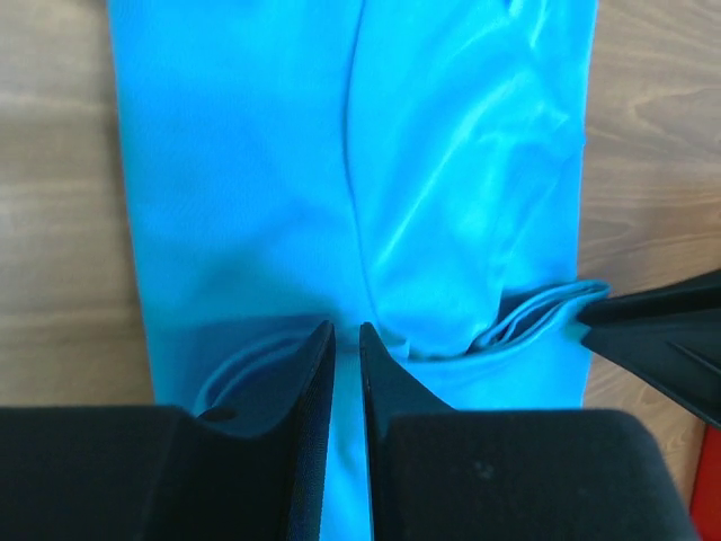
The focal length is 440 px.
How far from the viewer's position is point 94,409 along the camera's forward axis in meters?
0.034

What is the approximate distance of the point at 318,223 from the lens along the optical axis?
146mm

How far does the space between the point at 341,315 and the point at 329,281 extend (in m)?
0.013

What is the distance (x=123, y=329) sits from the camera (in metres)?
0.133

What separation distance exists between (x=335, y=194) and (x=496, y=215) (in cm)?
8.3

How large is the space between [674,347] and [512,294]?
0.076 metres

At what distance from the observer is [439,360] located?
0.187 m

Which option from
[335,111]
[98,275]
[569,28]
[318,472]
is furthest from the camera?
[569,28]

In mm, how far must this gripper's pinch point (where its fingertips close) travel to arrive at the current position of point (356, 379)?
24

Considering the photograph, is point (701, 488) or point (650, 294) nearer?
point (650, 294)

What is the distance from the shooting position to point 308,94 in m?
0.146

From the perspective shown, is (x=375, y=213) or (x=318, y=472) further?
(x=375, y=213)

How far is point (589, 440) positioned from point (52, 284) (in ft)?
0.447

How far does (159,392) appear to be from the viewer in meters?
0.134

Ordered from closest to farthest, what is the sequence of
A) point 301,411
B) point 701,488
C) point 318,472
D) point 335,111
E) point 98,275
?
point 301,411 < point 318,472 < point 98,275 < point 335,111 < point 701,488

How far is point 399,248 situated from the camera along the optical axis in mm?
166

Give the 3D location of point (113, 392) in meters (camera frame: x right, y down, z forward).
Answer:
(-0.077, 0.036, 0.135)

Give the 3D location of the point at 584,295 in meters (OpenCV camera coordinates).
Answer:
(0.119, 0.011, 0.236)

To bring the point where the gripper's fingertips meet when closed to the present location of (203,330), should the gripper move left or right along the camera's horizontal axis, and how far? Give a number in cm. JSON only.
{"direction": "left", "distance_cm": 4.3}

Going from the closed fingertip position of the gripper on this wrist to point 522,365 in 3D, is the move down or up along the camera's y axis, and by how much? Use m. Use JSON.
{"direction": "down", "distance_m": 0.027}

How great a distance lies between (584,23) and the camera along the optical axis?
212mm

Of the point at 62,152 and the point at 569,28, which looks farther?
the point at 569,28

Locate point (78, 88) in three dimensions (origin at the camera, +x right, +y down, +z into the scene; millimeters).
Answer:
(-76, -50, 116)

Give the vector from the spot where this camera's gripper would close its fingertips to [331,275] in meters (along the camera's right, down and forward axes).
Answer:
(-0.004, -0.019, 0.001)

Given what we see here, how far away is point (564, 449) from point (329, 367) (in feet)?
0.346

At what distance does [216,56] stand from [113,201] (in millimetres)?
51

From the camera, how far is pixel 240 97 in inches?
5.24
